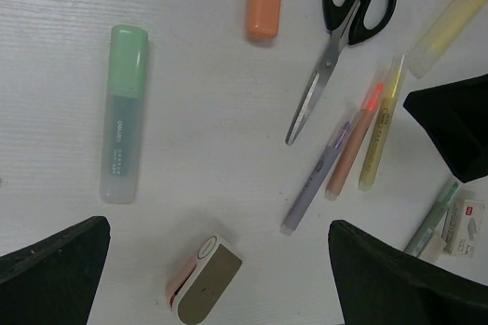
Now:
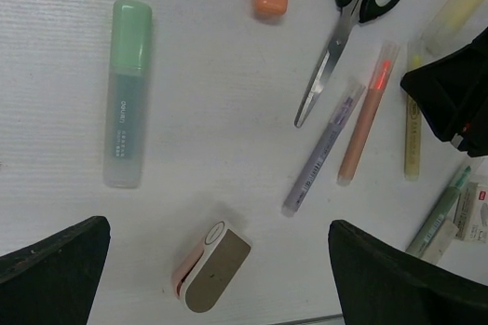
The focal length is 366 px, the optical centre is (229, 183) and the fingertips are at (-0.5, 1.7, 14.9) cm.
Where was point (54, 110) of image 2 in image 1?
[53, 129]
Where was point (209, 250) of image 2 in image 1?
[201, 264]
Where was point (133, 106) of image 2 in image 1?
[129, 126]
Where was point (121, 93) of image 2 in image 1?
[118, 114]
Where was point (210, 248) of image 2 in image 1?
[202, 262]
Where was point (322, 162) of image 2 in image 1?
[320, 183]
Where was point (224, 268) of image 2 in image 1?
[216, 282]
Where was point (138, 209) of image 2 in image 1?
[133, 223]
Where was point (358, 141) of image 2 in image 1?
[347, 159]
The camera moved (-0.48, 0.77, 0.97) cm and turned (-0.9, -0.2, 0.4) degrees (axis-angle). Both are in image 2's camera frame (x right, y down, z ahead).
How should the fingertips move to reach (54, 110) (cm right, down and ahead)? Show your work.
In image 1: (53, 129)
Lens distortion: small
Without the rotation = (53, 129) rotated by (0.9, 0.2, -0.4) degrees = (54, 124)
Disparity in y = 124 - 110 = 14 px
Pixels from centre = 124 - 183 = -59 px
Depth = (focal length * move down - pixels from centre * move ahead) / disparity = (366 * 0.77 - (-59) * 0.97) / 14 = (281.82 - (-57.23)) / 14 = 339.05 / 14 = 24.2 cm
Right of the camera = (x - centre x) * depth / focal length = (54 - 229) * 24.2 / 366 = -11.6 cm
Down from the camera = (y - centre y) * depth / focal length = (110 - 183) * 24.2 / 366 = -4.8 cm
Offset = (right, down, depth) - fingertips = (-11.6, -4.8, 24.2) - (-0.5, 1.7, 14.9) = (-11.1, -6.5, 9.3) cm
Between the fingers? no
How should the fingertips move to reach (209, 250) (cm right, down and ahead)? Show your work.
In image 1: (201, 264)
Lens distortion: small
Without the rotation = (201, 264) rotated by (0.9, 0.2, -0.4) degrees = (203, 258)
Disparity in y = 258 - 250 = 8 px, too small to triangulate
Estimated depth: about 25.2 cm
Right of the camera = (x - centre x) * depth / focal length = (209 - 229) * 25.2 / 366 = -1.4 cm
Down from the camera = (y - centre y) * depth / focal length = (250 - 183) * 25.2 / 366 = 4.6 cm
Offset = (right, down, depth) - fingertips = (-1.4, 4.6, 25.2) - (-0.5, 1.7, 14.9) = (-0.9, 2.9, 10.3) cm
Between the fingers? no
